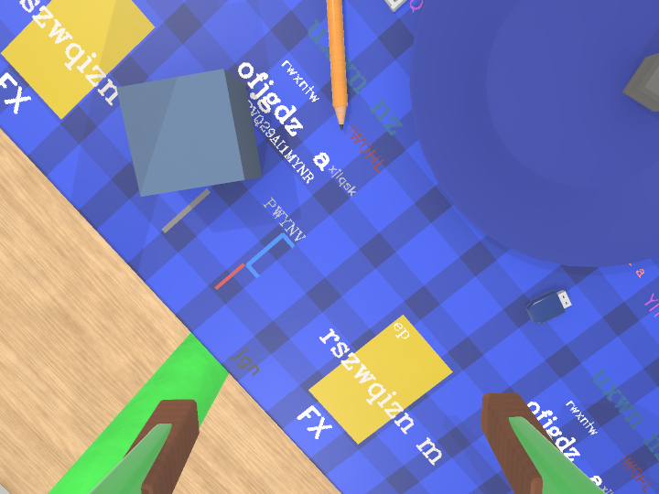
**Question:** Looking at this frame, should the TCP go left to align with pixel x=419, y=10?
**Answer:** no

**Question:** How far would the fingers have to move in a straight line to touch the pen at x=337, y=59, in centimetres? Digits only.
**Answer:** 26

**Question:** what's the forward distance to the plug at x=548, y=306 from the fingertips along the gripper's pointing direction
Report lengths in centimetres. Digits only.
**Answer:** 23

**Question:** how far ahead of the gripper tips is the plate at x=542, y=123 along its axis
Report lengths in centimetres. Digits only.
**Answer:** 24

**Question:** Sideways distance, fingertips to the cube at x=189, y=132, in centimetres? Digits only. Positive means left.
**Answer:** 8

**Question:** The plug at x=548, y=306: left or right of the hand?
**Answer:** right

